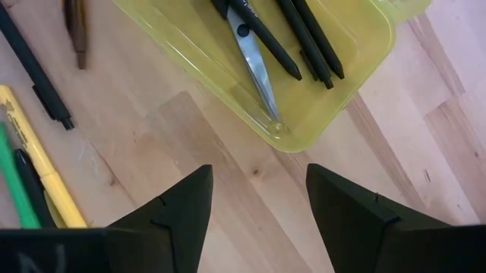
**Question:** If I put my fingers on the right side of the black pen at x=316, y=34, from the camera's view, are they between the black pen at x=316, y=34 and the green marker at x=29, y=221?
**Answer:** no

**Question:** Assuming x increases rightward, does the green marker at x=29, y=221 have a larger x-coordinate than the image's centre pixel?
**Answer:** no

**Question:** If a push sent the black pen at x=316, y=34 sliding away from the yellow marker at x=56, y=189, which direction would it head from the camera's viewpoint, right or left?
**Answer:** right

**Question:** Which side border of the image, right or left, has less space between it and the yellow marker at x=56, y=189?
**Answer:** left

